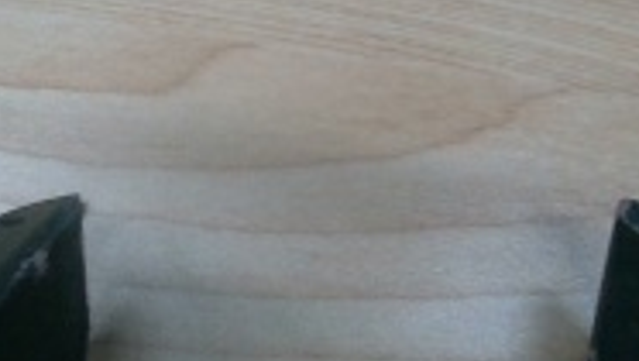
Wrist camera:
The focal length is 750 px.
Prompt: What is the distance between the camera and the point at (489, 15)? Roughly is fine. Don't use digits.
Response: Fourteen centimetres

Prompt: From this vantage point, how far off is the point at (444, 5)? Roughly is fine. Don't use digits.
Response: Fourteen centimetres

Prompt: Give the depth of the point at (386, 359) relative to the camera. Roughly is fine. Don't use digits.
Response: Ten centimetres

Prompt: Depth to the point at (87, 235), please. Roughly is fine. Don't use digits.
Response: Eleven centimetres

Prompt: So how far is the point at (87, 235) from the point at (8, 87)? Roughly is fine. Don't use digits.
Response: Three centimetres

Prompt: Quick one: depth of the point at (527, 135)? Roughly is fine. Don't use digits.
Response: Twelve centimetres

Prompt: Less than 20 centimetres between the lens and the point at (97, 304)?
Response: Yes

Prompt: In this picture, how far from the camera is the point at (8, 87)? Roughly is fine. Don't use digits.
Response: Twelve centimetres

